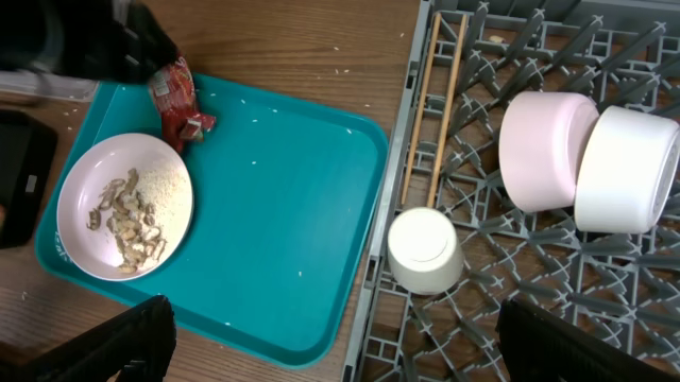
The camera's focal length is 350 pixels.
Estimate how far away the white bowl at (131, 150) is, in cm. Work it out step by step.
Real size ≈ 18.6 cm
Opposite edges: (72, 259), (178, 154)
Size in the image = √((178 − 72)² + (259 − 154)²) = 149 px
Distance from the camera = focal length × real size ÷ size in the image = 350 × 18.6 ÷ 149 = 43.7 cm
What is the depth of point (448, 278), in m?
0.316
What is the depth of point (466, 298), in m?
0.380
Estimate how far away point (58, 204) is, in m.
0.434
